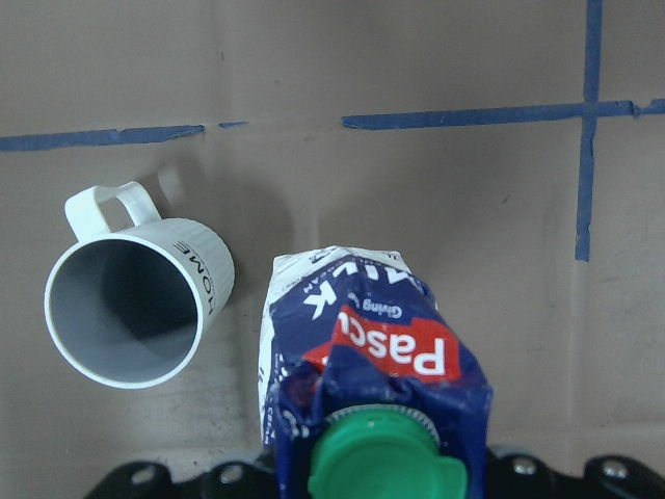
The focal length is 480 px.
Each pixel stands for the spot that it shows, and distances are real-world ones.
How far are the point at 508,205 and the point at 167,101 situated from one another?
0.241 m

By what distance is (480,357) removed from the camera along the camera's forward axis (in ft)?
1.171

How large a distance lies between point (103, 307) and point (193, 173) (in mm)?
104

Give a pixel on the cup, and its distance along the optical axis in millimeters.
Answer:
[126,313], 310 millimeters

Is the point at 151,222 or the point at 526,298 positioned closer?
the point at 151,222

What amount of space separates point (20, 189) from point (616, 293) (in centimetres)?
42.6

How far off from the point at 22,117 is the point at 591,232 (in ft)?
1.302

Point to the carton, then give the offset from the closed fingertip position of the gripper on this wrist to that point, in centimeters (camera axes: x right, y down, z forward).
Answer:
(364, 333), offset (-0.4, -3.5, -3.2)

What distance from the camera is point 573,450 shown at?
372 mm

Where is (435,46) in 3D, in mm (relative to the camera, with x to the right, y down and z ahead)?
(66, -132, 314)

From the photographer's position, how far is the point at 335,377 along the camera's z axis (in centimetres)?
11.3

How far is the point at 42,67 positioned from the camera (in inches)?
12.40

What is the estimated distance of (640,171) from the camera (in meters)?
0.331

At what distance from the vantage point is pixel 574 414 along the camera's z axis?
1.201ft

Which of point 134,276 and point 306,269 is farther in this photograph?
point 134,276

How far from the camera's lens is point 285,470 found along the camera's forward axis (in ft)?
0.360

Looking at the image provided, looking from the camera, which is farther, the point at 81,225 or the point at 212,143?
the point at 212,143

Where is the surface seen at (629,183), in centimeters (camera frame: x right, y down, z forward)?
(20.3, -4.6, 33.3)

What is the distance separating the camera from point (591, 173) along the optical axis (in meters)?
0.331
